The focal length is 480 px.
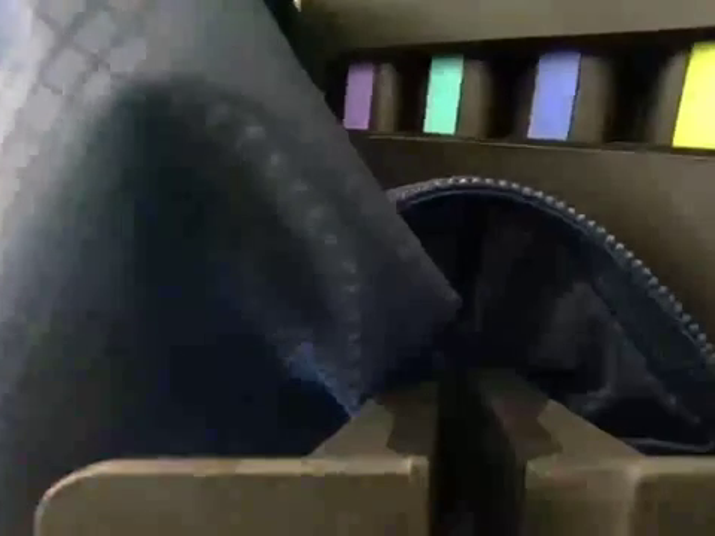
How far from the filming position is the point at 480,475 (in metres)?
0.077

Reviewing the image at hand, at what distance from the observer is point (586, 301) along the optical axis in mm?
90

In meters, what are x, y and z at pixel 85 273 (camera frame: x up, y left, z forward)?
(-0.001, 0.044, 0.082)

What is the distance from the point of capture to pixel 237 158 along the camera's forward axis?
0.259ft

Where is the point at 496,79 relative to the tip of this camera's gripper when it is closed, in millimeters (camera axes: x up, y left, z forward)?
(66, -14, 8)

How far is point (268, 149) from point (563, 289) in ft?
0.200

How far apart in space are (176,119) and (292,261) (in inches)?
1.12

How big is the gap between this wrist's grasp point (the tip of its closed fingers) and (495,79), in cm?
6.8

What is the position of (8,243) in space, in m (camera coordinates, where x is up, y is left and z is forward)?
(0.004, 0.054, 0.079)

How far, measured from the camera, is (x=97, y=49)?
7.7 cm

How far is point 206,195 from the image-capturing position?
82 millimetres

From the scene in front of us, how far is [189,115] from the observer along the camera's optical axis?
7.6 cm

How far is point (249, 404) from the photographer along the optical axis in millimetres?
98

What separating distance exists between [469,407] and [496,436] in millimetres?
14

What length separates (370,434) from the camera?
2.49 inches

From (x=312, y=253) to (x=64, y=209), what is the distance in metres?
0.039

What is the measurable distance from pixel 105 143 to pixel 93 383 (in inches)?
1.60

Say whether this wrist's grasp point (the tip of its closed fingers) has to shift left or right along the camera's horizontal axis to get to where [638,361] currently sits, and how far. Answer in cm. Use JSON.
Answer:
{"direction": "right", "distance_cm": 3.3}

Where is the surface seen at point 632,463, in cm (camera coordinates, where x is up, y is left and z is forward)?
(-1.6, -2.2, 3.6)

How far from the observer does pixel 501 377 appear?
3.23 inches
